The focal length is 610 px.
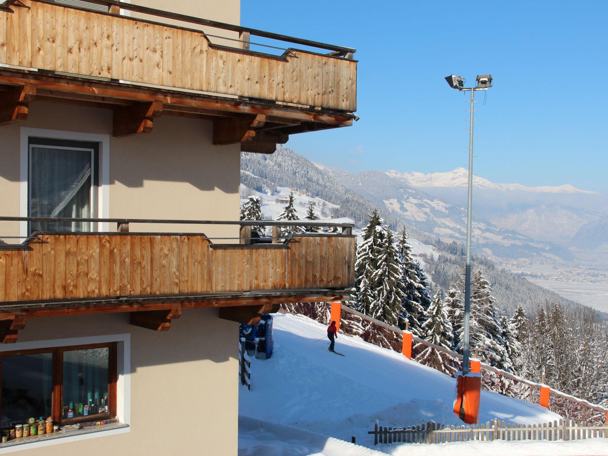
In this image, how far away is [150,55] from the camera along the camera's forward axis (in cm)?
877

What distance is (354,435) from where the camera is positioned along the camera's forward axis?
771 inches

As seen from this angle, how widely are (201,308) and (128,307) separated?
2.15 m

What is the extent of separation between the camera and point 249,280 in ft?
31.1

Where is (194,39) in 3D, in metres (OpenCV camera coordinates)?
(-1.65, -2.83, 9.16)

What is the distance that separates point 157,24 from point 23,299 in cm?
423

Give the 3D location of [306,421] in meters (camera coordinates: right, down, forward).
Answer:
(0.07, 6.41, 20.20)

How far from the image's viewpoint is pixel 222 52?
9453 millimetres

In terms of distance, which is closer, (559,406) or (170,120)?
(170,120)

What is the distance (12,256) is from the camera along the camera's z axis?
24.9 feet

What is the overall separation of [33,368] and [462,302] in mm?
51288

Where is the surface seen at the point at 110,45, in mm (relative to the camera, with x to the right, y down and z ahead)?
(-2680, -2528, 8430)

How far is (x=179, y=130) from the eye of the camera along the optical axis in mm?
10234

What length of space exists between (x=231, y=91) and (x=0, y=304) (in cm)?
451

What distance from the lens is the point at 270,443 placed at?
46.4 feet

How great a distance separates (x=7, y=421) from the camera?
348 inches

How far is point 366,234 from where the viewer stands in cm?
5534

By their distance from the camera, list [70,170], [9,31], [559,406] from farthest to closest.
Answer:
[559,406]
[70,170]
[9,31]

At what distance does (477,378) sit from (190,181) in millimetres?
13684

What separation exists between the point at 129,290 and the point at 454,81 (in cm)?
1643

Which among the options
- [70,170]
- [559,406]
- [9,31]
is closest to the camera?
[9,31]

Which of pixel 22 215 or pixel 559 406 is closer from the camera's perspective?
pixel 22 215
